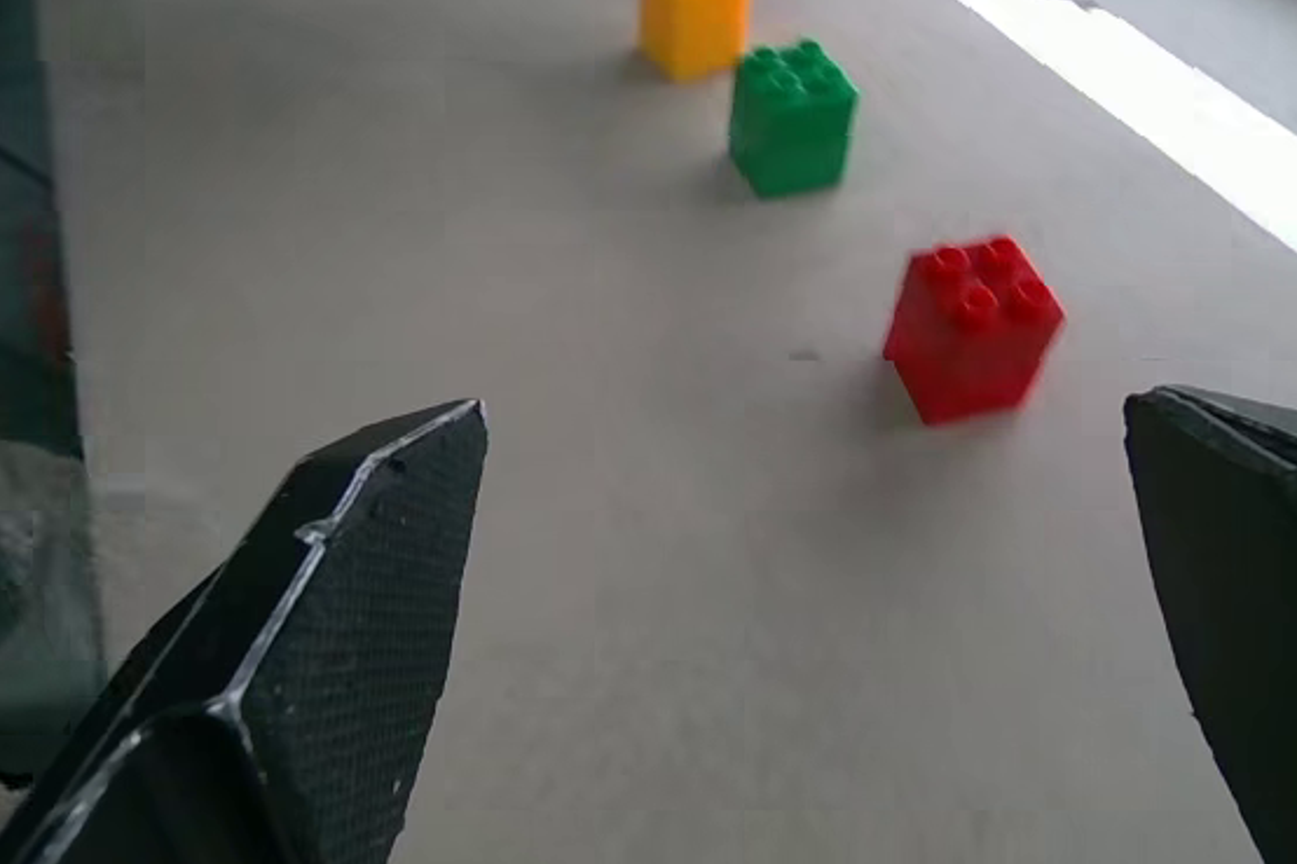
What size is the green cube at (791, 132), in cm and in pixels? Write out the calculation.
Physical span: about 4.4 cm
Opposite edges: (785, 193), (800, 44)
Apparent span = sqrt((800 - 785)^2 + (193 - 44)^2) = 150 px
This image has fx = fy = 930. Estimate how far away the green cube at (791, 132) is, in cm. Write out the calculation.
Distance = focal length * physical span / apparent span = 930 * 4.4 / 150 = 27.3 cm
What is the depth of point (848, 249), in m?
0.269
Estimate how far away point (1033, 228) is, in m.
0.279
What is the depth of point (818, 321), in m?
0.249
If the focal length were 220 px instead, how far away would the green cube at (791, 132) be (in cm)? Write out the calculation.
Distance = focal length * physical span / apparent span = 220 * 4.4 / 150 = 6.5 cm
